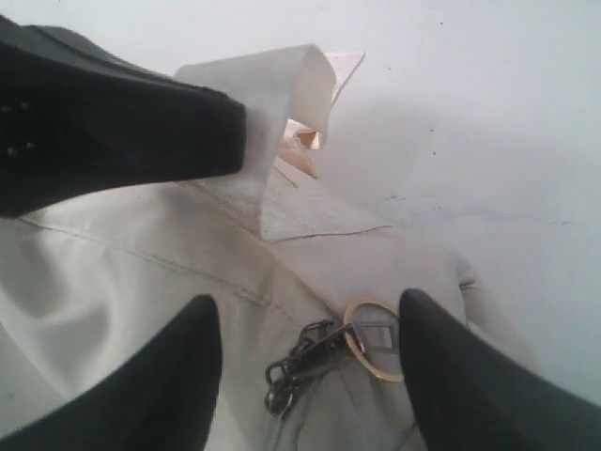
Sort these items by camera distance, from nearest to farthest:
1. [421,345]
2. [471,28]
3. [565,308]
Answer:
[421,345] < [565,308] < [471,28]

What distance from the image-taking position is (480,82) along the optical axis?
0.409 metres

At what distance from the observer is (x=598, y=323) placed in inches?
12.19

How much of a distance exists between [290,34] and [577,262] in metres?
0.324

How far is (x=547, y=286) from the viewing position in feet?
1.066

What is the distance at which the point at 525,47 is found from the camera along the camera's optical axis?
1.378 feet

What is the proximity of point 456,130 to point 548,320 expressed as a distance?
0.539ft

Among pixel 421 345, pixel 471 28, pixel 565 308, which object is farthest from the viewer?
pixel 471 28

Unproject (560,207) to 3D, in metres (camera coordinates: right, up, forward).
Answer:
(0.195, -0.001, 0.349)

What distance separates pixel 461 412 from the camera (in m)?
0.079

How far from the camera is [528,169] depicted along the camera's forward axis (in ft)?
1.202

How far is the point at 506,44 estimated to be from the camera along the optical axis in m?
0.424

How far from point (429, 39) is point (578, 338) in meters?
0.283

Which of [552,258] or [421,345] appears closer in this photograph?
[421,345]

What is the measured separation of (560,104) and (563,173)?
6.6cm

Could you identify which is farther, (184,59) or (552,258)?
(184,59)

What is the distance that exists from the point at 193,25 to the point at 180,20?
18 millimetres

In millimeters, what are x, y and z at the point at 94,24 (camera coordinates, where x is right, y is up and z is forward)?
(-221, 194, 504)

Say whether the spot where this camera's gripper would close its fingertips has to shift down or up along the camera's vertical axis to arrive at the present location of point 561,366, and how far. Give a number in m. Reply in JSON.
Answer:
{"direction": "down", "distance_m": 0.071}

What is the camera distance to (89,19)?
0.509 m

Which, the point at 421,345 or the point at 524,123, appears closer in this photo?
the point at 421,345

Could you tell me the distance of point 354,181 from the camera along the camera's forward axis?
0.382 metres

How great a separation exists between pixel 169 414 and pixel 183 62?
1.420ft

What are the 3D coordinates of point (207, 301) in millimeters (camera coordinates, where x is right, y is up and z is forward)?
(-23, -24, 115)

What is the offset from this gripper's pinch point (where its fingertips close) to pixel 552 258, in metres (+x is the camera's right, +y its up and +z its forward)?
(0.179, -0.005, 0.213)

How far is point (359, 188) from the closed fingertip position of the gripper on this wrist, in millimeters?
267

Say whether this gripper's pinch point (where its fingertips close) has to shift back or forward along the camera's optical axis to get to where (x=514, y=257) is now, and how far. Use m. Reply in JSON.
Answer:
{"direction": "forward", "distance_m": 0.216}
